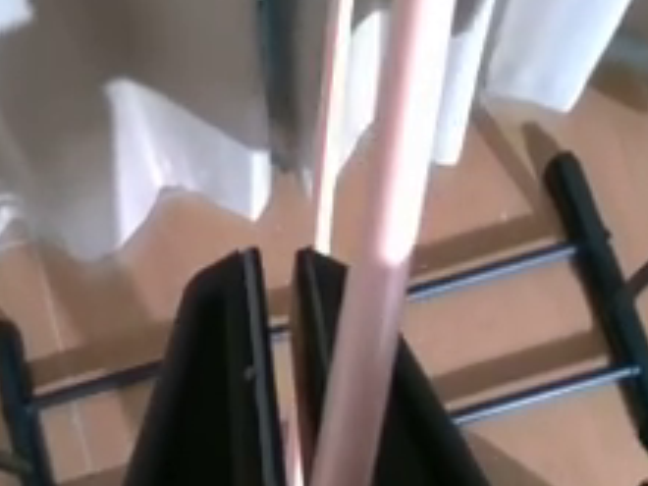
Looking at this photo, what's the depth of point (x=225, y=198)? No need to be exact.
approx. 1.2 meters

Estimate depth: point (x=151, y=213). No need to be exact.
approx. 1.3 meters

Depth-wise, which is further back, point (x=83, y=25) or point (x=508, y=466)?
point (x=508, y=466)

